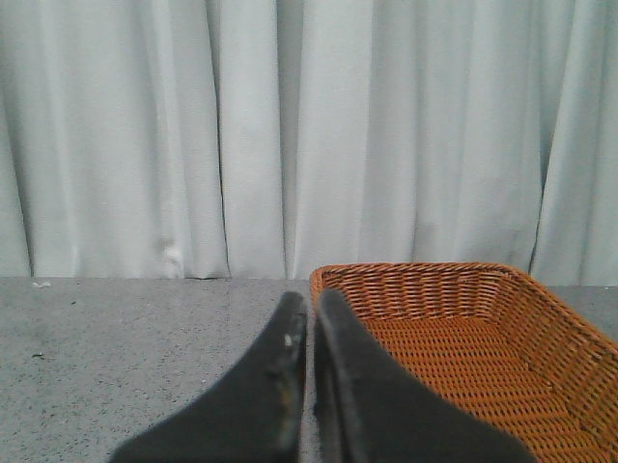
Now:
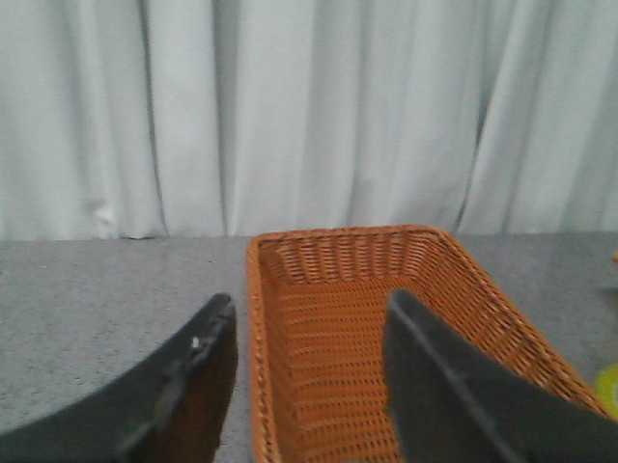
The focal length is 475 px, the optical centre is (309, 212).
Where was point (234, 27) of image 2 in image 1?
[302, 76]
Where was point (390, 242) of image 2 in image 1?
[458, 280]
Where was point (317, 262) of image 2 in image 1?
[381, 298]
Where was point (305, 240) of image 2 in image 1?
[369, 274]
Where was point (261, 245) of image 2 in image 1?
[324, 276]
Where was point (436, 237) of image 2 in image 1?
[508, 275]
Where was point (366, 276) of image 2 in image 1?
[434, 315]
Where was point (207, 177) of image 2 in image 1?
[271, 216]
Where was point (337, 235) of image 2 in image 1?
[401, 270]
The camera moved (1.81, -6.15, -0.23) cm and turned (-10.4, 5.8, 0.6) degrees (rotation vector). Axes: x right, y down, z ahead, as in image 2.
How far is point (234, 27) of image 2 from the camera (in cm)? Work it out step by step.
Same point in image 1: (302, 76)
Lens distortion: small
Corrected for the turn = (302, 76) rotated by (10.4, -5.8, -0.6) degrees = (249, -25)
Shift in y = -25 - 27 = -52 px
Pixels from centre = -25 - 212 = -237 px
Depth = (focal length * move down - pixels from centre * move ahead) / shift = (475 * (-6.15) - (-237) * (-0.23)) / (-52) = (-2921.25 - 54.51) / (-52) = -2975.76 / (-52) = 57.2 cm
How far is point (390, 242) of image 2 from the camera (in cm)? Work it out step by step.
Same point in image 1: (458, 280)
Lens distortion: small
Corrected for the turn = (458, 280) rotated by (10.4, -5.8, -0.6) degrees = (406, 191)
Shift in y = 191 - 242 = -51 px
Pixels from centre = 191 - 212 = -21 px
Depth = (focal length * move down - pixels from centre * move ahead) / shift = (475 * (-6.15) - (-21) * (-0.23)) / (-51) = (-2921.25 - 4.83) / (-51) = -2926.08 / (-51) = 57.4 cm
